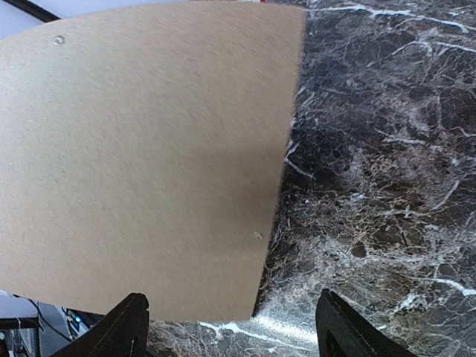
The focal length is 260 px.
What's the image-vertical offset of the brown backing board @ (144, 119) from the gripper's line in the wrist camera? Give it in centimeters. Round it. Digits only. Use signs: + is up. +6
is the brown backing board @ (144, 119) more right than the gripper fingers no
What's the depth to the brown backing board @ (144, 119)? Give it in centimeters. Round it. Digits only. 13
